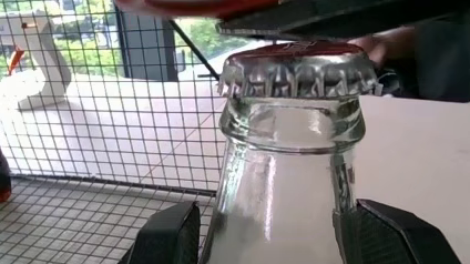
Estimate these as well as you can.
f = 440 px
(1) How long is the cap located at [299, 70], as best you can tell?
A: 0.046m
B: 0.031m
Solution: B
